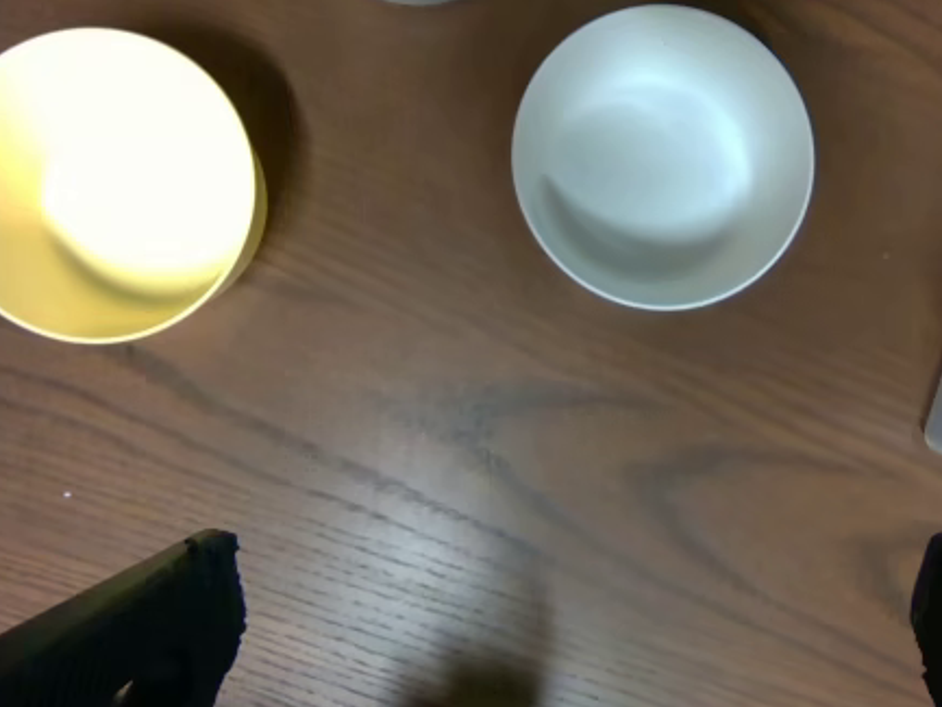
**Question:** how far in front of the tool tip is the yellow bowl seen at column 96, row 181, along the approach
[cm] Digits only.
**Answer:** 22.9

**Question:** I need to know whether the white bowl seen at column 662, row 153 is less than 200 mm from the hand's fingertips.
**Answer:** no

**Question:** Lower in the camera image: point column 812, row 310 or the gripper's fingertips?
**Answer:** the gripper's fingertips

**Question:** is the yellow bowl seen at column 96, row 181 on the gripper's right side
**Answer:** no

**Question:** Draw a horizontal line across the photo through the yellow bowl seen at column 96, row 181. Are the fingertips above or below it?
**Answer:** below

